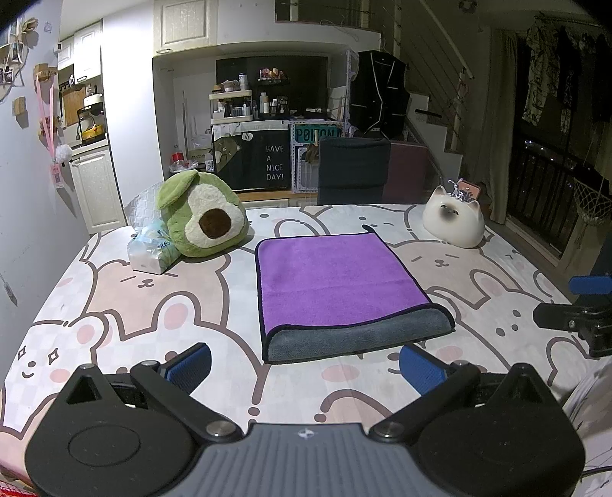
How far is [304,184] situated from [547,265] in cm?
236.6

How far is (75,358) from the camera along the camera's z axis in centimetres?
34.2

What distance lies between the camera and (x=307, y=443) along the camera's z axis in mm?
56

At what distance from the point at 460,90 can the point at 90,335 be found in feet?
9.341

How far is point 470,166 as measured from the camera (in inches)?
105.56

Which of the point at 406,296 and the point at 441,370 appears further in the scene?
the point at 406,296

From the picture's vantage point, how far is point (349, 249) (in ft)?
1.995

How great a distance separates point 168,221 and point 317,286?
1.078 feet

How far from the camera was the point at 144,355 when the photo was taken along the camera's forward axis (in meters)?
0.368

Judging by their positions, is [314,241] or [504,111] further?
[504,111]

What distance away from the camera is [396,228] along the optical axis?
70.7cm

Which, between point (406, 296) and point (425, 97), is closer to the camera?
point (406, 296)

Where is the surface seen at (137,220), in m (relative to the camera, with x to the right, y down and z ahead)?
(-0.336, -0.119, 0.493)

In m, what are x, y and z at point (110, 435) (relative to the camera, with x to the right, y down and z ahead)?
(-0.045, 0.037, 0.048)

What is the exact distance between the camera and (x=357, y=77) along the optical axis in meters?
1.686

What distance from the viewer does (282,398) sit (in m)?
0.331

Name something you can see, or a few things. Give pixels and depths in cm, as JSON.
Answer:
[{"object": "towel", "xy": [336, 283], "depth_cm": 50.9}, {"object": "avocado plush", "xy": [202, 214], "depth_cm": 54.0}, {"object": "table", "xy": [153, 306], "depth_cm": 45.5}]

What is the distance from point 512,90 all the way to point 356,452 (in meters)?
3.413
